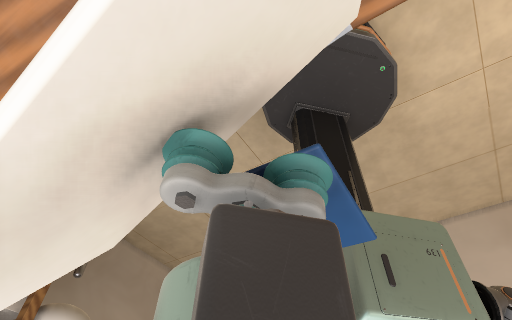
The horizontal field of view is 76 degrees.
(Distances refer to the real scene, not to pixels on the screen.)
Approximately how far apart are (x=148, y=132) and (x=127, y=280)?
265.0cm

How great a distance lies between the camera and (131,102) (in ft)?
0.304

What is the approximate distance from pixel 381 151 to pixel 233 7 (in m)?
1.946

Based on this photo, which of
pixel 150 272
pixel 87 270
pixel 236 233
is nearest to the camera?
pixel 236 233

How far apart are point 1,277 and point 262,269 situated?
0.431 ft

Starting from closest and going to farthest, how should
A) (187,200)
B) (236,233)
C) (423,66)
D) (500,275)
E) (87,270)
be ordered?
(236,233), (187,200), (423,66), (500,275), (87,270)

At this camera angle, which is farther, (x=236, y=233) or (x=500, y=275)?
(x=500, y=275)

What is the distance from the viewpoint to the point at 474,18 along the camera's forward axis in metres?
1.371

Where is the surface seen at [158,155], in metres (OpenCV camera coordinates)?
(-0.045, -0.002, 0.152)

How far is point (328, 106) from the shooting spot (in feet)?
4.518

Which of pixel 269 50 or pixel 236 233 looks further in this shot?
pixel 269 50

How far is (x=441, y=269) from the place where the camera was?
67.3 centimetres

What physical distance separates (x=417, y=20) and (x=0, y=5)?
56.02 inches

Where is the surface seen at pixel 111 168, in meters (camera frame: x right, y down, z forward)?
(-0.055, 0.003, 0.124)

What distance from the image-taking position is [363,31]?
119.1cm

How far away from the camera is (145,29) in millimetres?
71

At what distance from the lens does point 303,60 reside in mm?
204

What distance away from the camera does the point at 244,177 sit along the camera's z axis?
0.428 ft

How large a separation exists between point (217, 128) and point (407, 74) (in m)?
1.598

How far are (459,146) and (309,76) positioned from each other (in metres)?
1.140

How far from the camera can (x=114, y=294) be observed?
2297 mm

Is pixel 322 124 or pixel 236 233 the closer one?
pixel 236 233

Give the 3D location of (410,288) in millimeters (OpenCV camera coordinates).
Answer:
(294, 245, 622)
